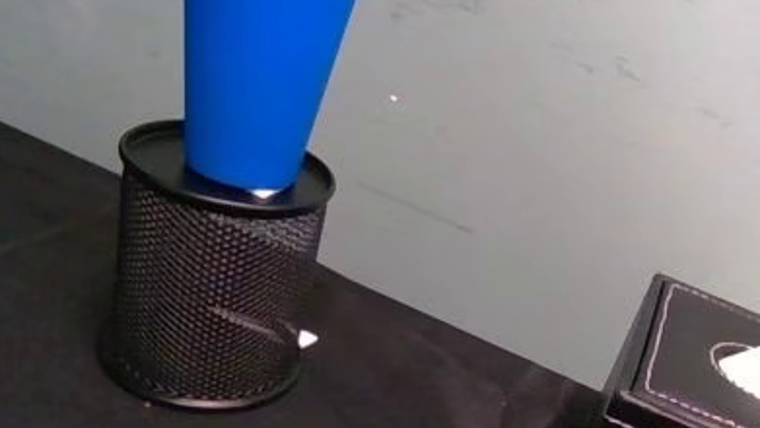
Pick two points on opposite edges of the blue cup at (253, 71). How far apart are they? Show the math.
True size ≈ 5.2 cm
Opposite edges: (183, 53), (325, 91)
Size in the image = √((325 - 183)² + (91 - 53)²) = 147 px
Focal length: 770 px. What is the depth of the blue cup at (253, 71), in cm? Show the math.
Depth = focal length · true size / size in the image = 770 · 5.2 / 147 = 27.2 cm
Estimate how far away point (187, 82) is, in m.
0.29
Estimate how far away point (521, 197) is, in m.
0.69
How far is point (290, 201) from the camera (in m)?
0.30
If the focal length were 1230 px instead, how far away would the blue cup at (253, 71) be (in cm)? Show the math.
Depth = focal length · true size / size in the image = 1230 · 5.2 / 147 = 43.5 cm
